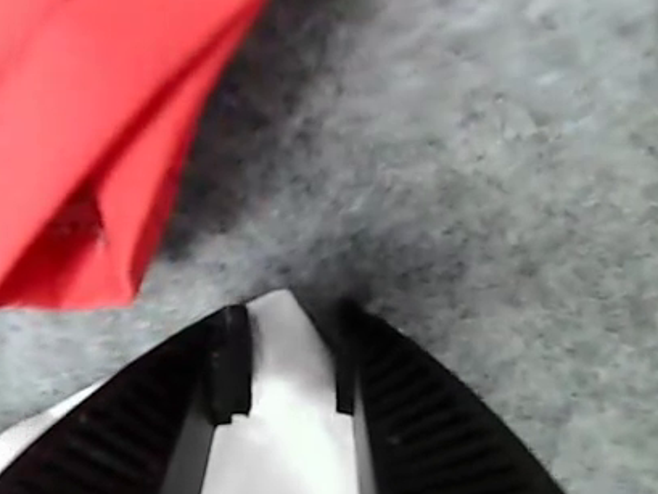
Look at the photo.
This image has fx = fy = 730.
Operator: At what distance from the camera does the point at (57, 493) appear (metres)?
Robot: Seen from the camera, the point at (57, 493) lies at a depth of 0.087 meters.
Operator: How far off is the point at (467, 409) from whoever took this picture (metres)?
Robot: In this image, the depth of the point at (467, 409) is roughly 0.103 meters.
Operator: How far is the point at (575, 222) to the point at (652, 164) (metres)?
Robot: In the real scene, the point at (575, 222) and the point at (652, 164) are separated by 0.012 meters, point to point.
